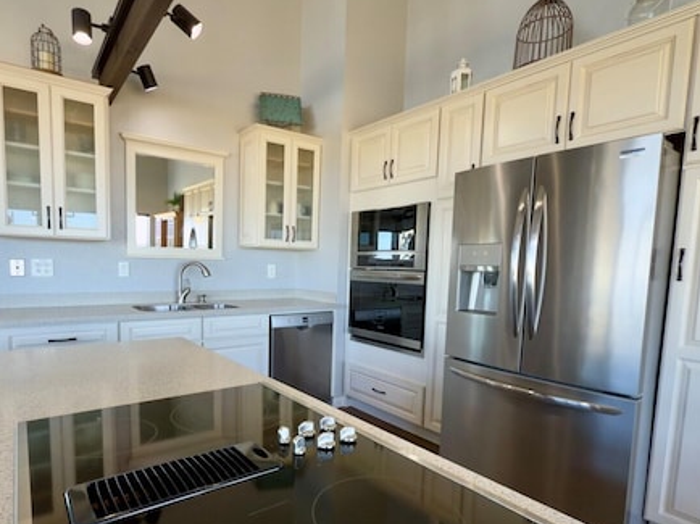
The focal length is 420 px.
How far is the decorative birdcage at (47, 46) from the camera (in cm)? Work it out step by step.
Endpoints: (44, 24), (44, 72)
Actual size ≈ 27.4 cm
Apparent size = 72 - 24 = 48 px
Depth = focal length · actual size / apparent size = 420 · 27.4 / 48 = 239.8 cm
